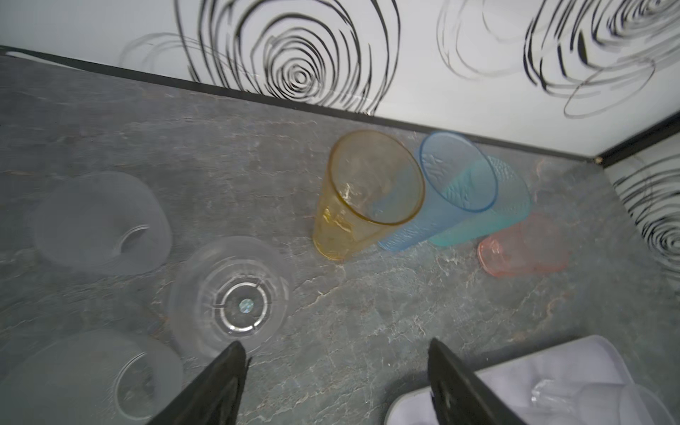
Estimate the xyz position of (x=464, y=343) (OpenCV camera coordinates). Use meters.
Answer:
(0.161, 0.152, 0.304)

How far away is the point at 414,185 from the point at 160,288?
0.864 ft

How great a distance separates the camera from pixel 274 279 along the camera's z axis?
0.894 feet

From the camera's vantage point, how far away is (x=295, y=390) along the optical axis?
0.779 ft

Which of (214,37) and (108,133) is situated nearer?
(108,133)

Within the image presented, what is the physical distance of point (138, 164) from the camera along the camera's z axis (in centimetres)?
28.2

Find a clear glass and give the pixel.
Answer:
(229,298)

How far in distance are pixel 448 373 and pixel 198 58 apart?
0.451 meters

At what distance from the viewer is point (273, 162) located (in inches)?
13.08

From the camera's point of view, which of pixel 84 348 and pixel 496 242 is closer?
pixel 84 348

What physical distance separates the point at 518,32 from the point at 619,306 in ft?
1.484

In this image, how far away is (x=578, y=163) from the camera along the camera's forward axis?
1.789 feet

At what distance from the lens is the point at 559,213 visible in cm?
45.8

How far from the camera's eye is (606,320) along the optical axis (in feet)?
1.259

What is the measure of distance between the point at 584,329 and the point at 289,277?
453mm

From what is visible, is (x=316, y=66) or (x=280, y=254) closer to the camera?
(x=280, y=254)

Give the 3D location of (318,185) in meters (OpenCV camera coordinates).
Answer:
(-0.028, -0.040, 0.337)

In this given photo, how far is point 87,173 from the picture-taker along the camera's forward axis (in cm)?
26.3
